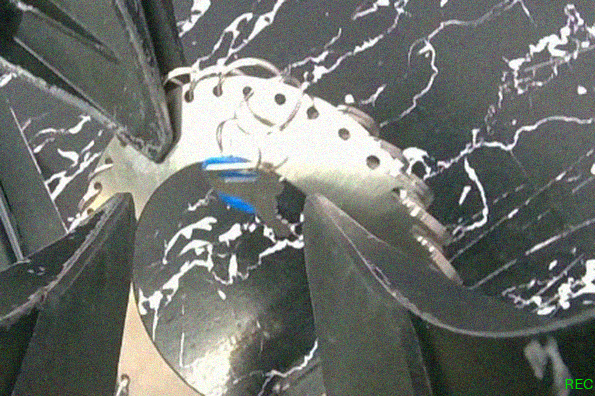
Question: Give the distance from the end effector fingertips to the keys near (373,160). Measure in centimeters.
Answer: Around 4.7 cm, I'd say.

